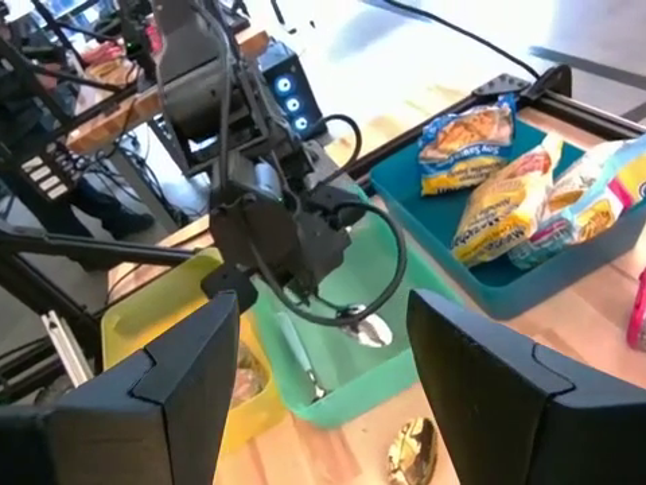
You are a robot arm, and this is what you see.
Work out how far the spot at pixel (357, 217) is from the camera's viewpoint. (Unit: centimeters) 46.9 centimetres
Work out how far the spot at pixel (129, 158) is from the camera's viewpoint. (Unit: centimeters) 154.3 centimetres
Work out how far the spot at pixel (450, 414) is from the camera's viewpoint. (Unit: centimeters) 8.8 centimetres
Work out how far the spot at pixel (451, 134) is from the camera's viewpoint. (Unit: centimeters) 54.1 centimetres
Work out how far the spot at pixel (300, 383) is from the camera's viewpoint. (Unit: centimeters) 47.2 centimetres
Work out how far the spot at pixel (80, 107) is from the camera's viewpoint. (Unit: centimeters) 153.9 centimetres
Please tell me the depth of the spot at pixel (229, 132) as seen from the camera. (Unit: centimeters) 34.7 centimetres
